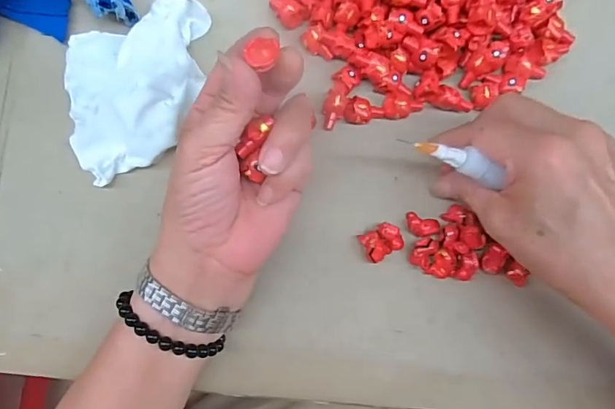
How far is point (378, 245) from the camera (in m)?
0.292
